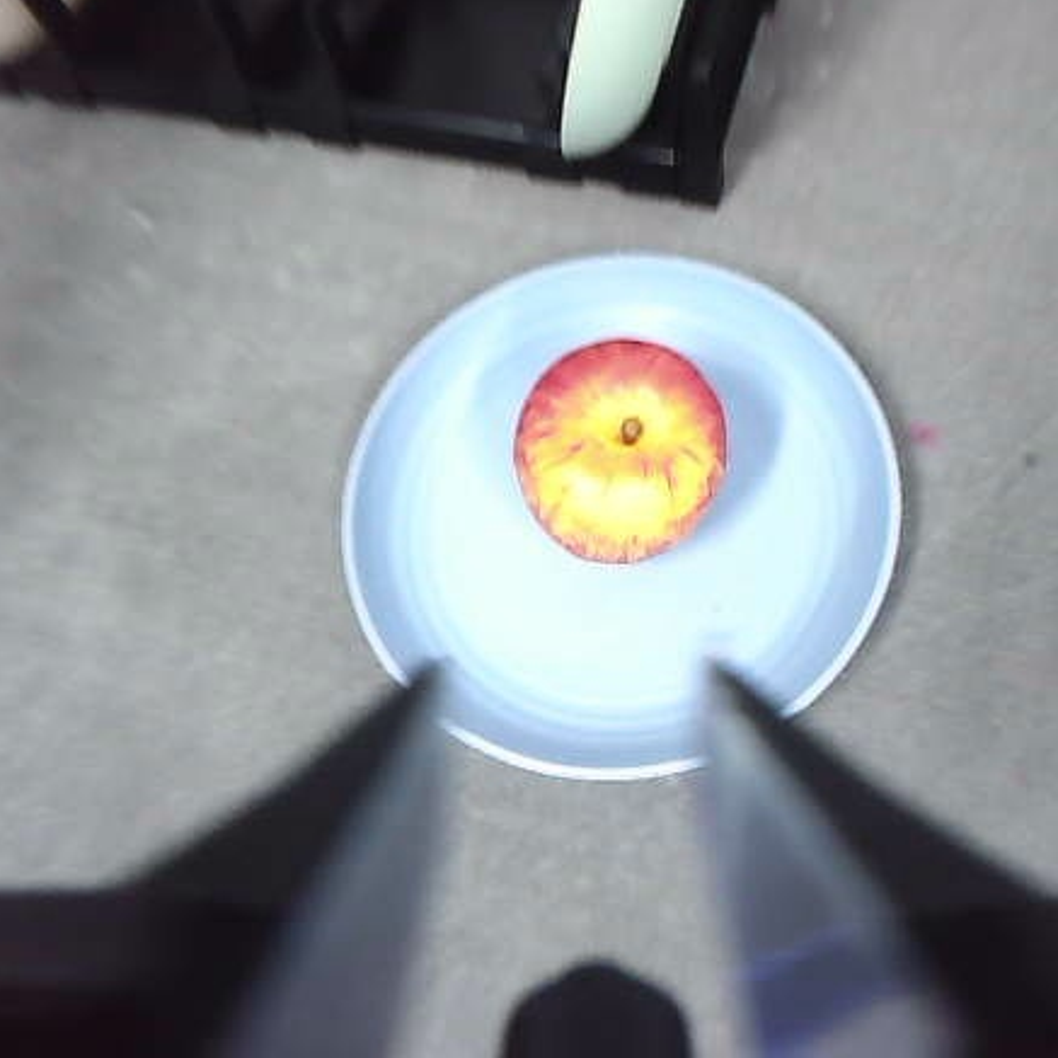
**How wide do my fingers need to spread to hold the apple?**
Probably around 69 mm.

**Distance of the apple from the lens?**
The apple sits about 352 mm away.

